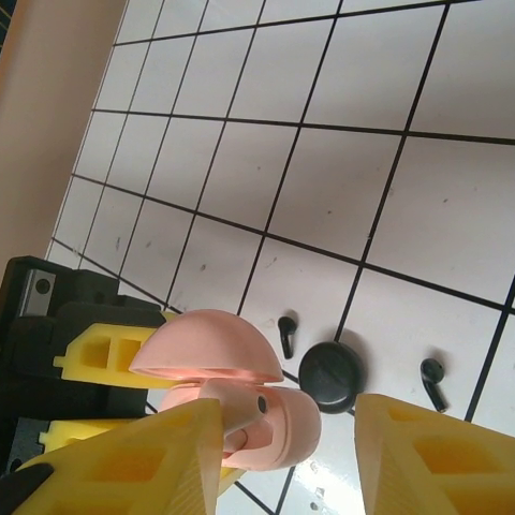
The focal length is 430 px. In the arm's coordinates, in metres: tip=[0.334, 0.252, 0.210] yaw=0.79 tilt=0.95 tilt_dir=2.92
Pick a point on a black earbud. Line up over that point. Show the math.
Black earbud: pixel (431, 367)
Spot straight below the gripper: (489, 399)
Gap right in the picture ≈ -0.029 m
Gap up in the picture ≈ 0.019 m
Picture right, in the arm's axes = (cos(yaw), sin(yaw)) = (cos(0.79), sin(0.79)) = (0.704, 0.710)
Picture up, in the arm's axes = (-sin(yaw), cos(yaw)) = (-0.710, 0.704)
Move = gap right * picture right + gap up * picture up = -0.029 * (0.704, 0.710) + 0.019 * (-0.710, 0.704) = (-0.034, -0.007) m
New position = tip + move = (0.334, 0.252) + (-0.034, -0.007) = (0.300, 0.245) m
Distance to move = sqrt((-0.034)^2 + (-0.007)^2) = 0.035 m
Lined up to begin with (within 0.02 m)? 0.035 >= 0.02, so no
